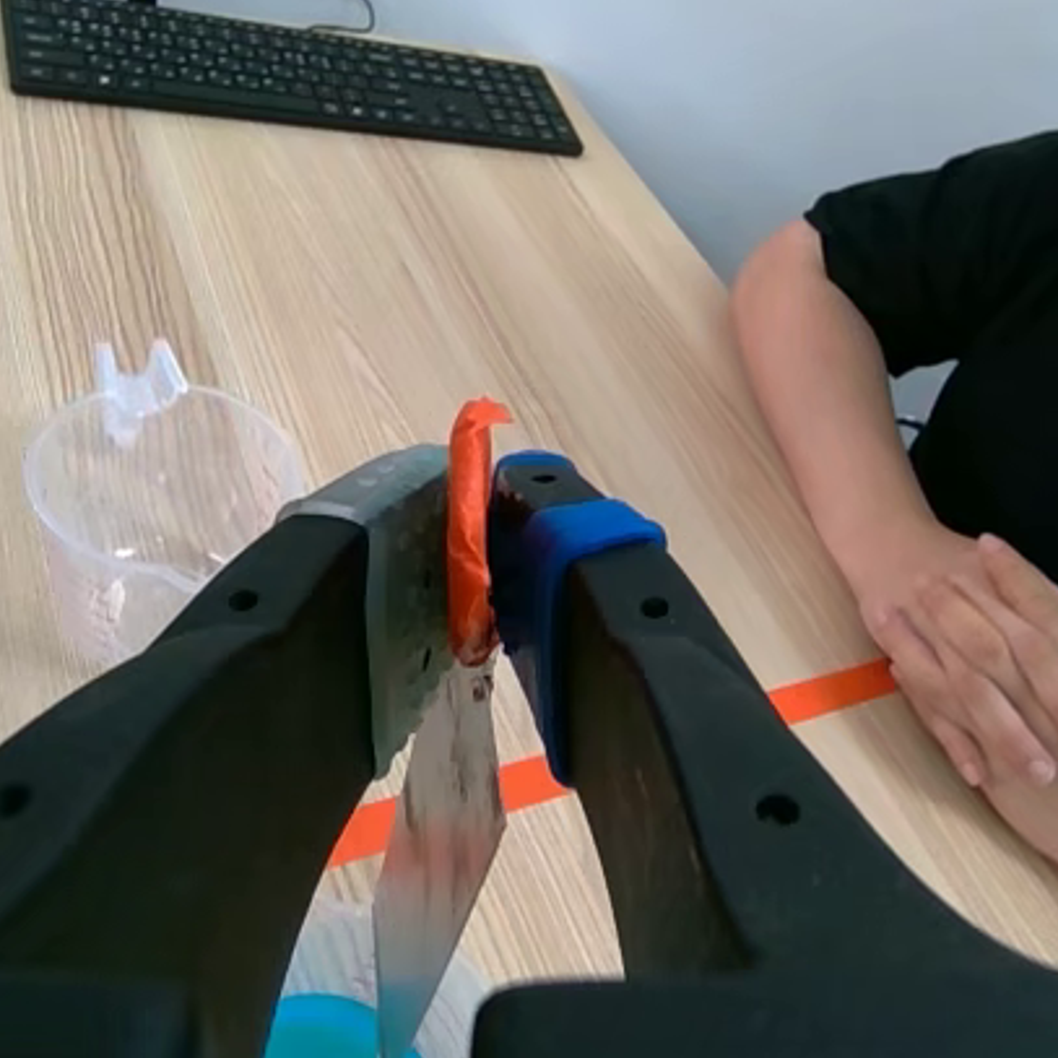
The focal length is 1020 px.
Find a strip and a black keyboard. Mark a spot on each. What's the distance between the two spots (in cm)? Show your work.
Strip: pixel (523, 781), depth ≈ 42.9 cm
Black keyboard: pixel (79, 48), depth ≈ 66.6 cm
Gap across the image ≈ 51.1 cm
Depth gap = 66.6 - 42.9 = 23.7 cm
Total distance = √(gap across the image² + depth gap²) = √(51.1² + 23.7²) = 56.3 cm
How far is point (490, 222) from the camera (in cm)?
72.4
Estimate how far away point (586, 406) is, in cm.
61.9
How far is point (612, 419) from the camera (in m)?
0.619
